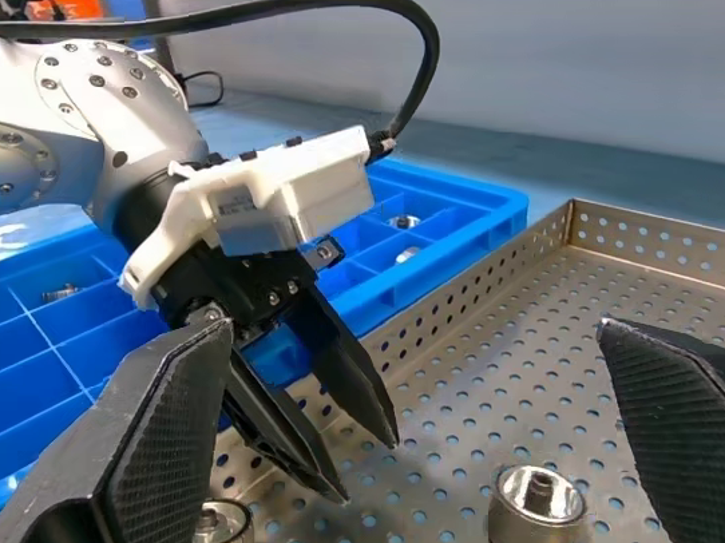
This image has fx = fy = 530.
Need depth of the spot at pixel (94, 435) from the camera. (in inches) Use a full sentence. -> The spot at pixel (94, 435) lies at roughly 2.3 inches from the camera.
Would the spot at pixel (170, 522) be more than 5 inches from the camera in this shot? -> no
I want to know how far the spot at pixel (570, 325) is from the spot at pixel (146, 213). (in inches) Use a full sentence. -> Going straight from the spot at pixel (570, 325) to the spot at pixel (146, 213) covers 10.0 inches.
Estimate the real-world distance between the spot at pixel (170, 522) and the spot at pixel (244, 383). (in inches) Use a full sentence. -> Measured point to point, the spot at pixel (170, 522) and the spot at pixel (244, 383) are 4.7 inches apart.
